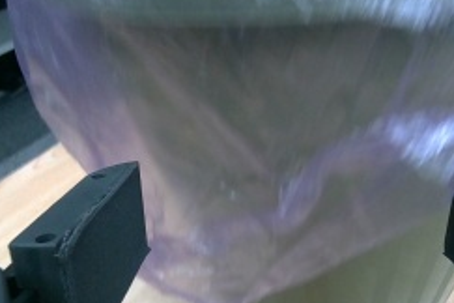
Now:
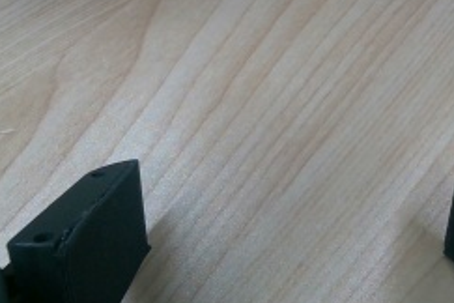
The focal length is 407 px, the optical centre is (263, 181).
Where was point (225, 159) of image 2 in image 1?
out of view
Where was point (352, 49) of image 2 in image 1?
out of view
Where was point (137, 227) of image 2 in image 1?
on the gripper
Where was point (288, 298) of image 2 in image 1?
out of view
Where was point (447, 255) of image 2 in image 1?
on the gripper
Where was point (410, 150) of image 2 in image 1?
out of view
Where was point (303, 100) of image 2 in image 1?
out of view
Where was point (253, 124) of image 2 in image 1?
out of view
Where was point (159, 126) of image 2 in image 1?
out of view
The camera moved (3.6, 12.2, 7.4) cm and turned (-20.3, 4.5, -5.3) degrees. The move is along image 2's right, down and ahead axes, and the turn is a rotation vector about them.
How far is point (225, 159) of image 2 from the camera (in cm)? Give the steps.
Same point in image 1: out of view, so can't triangulate
Depth ≈ 11.4 cm
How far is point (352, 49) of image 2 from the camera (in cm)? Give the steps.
Same point in image 1: out of view, so can't triangulate
Depth ≈ 13.2 cm
